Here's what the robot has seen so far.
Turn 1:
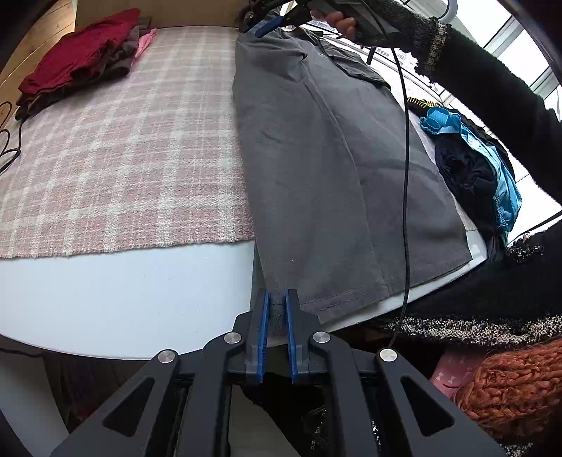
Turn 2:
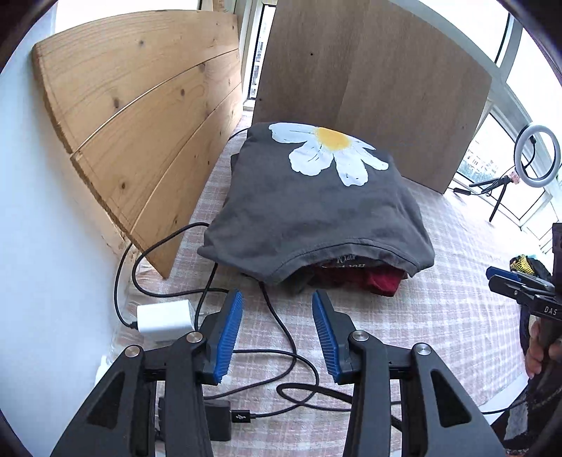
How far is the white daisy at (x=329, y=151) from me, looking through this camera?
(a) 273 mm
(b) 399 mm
a

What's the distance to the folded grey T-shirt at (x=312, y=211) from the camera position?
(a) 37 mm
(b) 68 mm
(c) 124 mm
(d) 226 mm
d

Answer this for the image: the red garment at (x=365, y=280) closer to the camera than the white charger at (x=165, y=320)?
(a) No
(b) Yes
a

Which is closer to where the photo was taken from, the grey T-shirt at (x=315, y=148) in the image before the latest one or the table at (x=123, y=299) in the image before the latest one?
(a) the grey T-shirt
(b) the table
b

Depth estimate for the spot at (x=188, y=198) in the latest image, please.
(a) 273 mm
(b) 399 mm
a

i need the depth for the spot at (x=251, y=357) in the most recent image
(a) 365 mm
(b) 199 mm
b

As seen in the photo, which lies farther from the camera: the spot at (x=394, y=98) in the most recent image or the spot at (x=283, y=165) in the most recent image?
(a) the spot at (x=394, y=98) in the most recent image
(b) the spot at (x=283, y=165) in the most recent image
a

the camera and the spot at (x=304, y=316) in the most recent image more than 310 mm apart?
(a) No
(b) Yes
a

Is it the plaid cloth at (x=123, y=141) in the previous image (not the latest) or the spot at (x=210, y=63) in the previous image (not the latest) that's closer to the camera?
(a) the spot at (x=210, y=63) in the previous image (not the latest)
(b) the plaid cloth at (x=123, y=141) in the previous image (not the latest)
b

